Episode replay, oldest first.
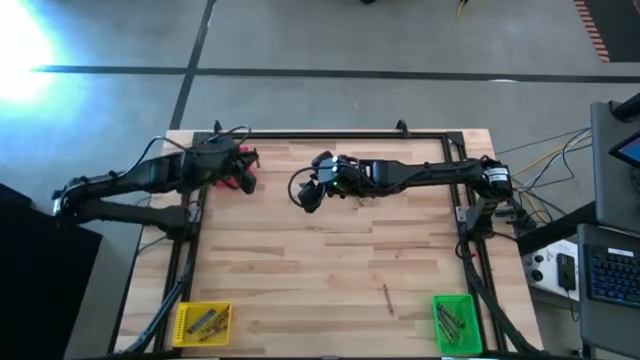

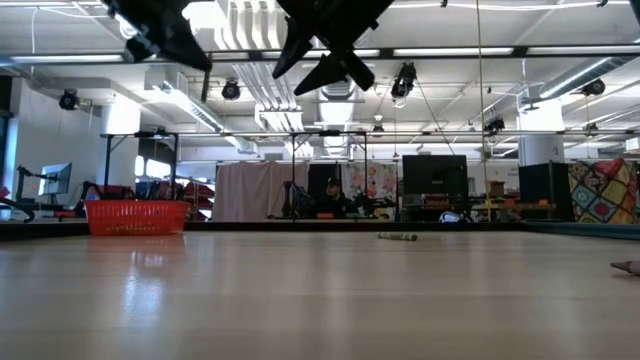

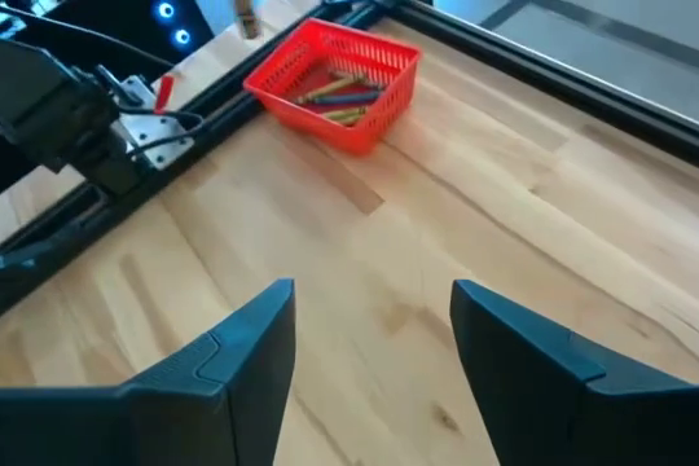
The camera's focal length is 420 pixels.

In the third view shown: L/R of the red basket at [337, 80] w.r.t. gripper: left
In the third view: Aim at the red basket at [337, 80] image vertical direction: up
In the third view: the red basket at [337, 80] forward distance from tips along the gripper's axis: 41.0 cm
